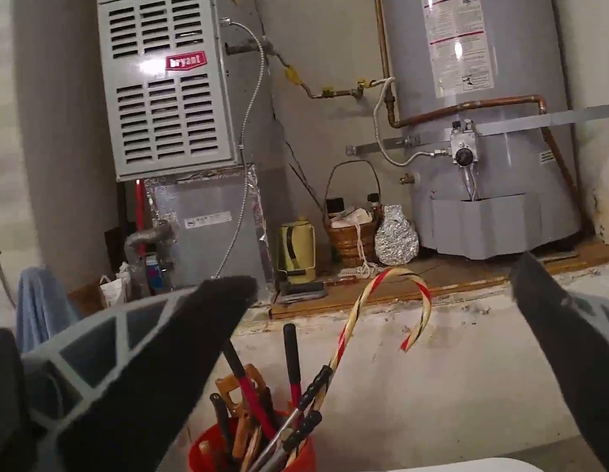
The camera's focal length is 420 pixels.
**nearer the camera? pixel (x=21, y=161) or pixel (x=607, y=68)**
Pretty sure it's pixel (x=607, y=68).

**What distance is there between pixel (x=366, y=243) and pixel (x=236, y=373)?**
About 0.64 m apart.

**Find the depth of pixel (x=151, y=163).**
About 1.21 m.

**Which one is more distant from the lens: pixel (x=236, y=373) or pixel (x=127, y=225)?**
pixel (x=127, y=225)

**Under 4 m from the camera, pixel (x=366, y=243)? True or false?**
true

**camera to pixel (x=153, y=269) distance pls**
1.43 m, roughly.

**Please give distance of pixel (x=21, y=161) from pixel (x=607, y=68).**
approx 1.81 m

